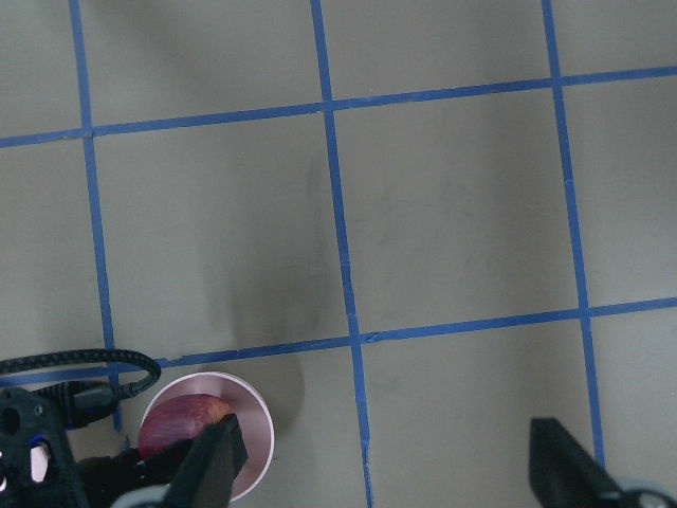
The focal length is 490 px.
**Question:** How far away is the apple from the hand's fingertips?
[A] 449 mm
[B] 202 mm
[C] 301 mm
[D] 135 mm
**Answer:** C

